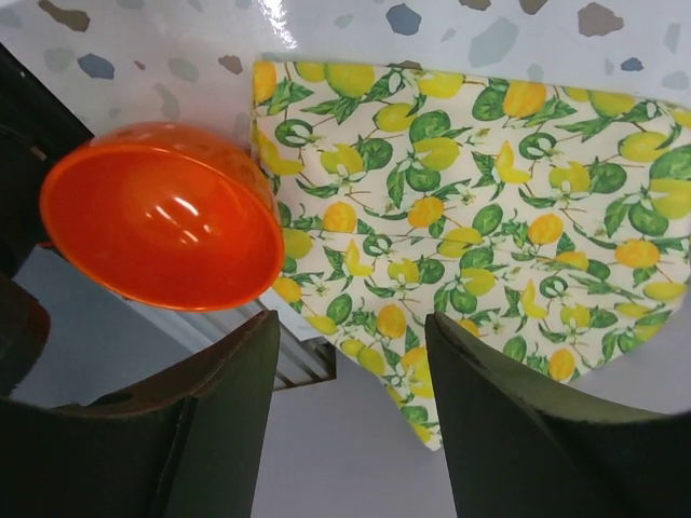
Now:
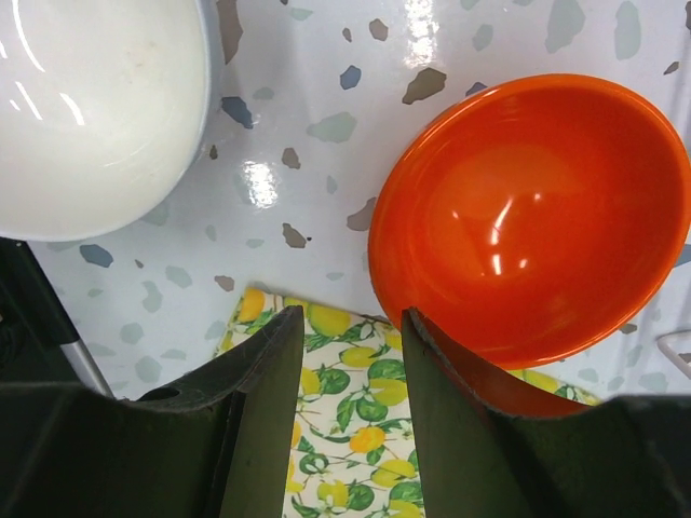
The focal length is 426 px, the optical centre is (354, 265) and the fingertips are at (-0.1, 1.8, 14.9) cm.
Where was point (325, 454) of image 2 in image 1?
[386, 234]
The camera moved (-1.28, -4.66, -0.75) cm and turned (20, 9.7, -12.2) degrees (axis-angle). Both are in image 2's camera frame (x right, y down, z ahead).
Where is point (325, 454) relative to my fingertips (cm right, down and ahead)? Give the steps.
In image 1: (386, 234)
Lens distortion: small
With the camera's turn undone = (386, 234) rotated by (-20, -9.7, 12.2) degrees = (303, 385)
Disparity in y = 385 - 454 = -69 px
Pixels from centre = 385 - 265 = 120 px
Depth = (focal length * move down - pixels from centre * move ahead) / disparity = (426 * (-4.66) - 120 * (-0.75)) / (-69) = (-1985.16 - (-90)) / (-69) = -1895.16 / (-69) = 27.5 cm
Right of the camera = (x - centre x) * depth / focal length = (325 - 354) * 27.5 / 426 = -1.9 cm
Down from the camera = (y - centre y) * depth / focal length = (454 - 265) * 27.5 / 426 = 12.2 cm
From the fingertips = (right, down, depth) - fingertips = (-1.9, 12.2, 27.5) - (-0.1, 1.8, 14.9) = (-1.8, 10.4, 12.6) cm
Between the fingers? no
